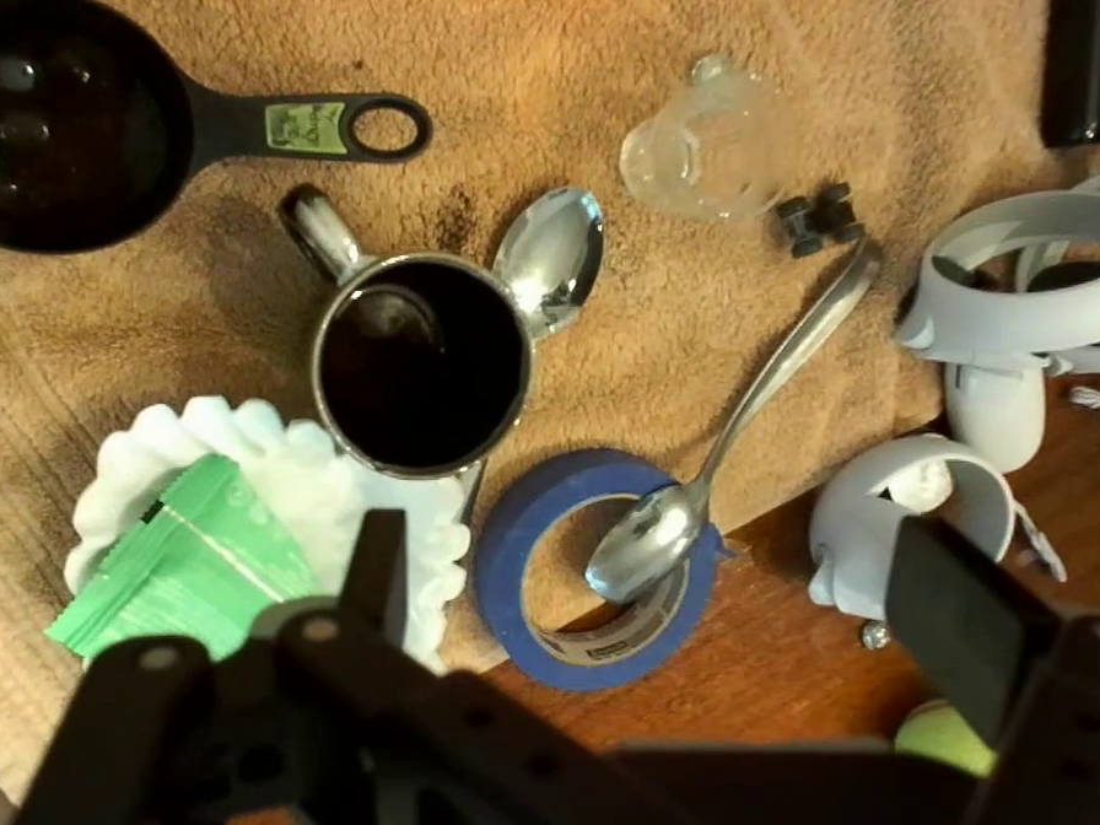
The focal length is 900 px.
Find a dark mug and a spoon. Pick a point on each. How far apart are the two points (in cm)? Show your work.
Dark mug: pixel (422, 348), depth ≈ 35.6 cm
Spoon: pixel (553, 243), depth ≈ 35.5 cm
Difference across the image ≈ 6.6 cm
Depth difference = 35.6 − 35.5 = 0.1 cm
Distance = √(difference across the image² + depth difference²) = √(6.6² + 0.1²) = 6.6 cm
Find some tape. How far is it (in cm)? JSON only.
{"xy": [602, 658], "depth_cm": 40.8}
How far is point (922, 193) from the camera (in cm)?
41.3
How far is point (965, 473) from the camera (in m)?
0.438
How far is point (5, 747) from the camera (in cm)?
36.9
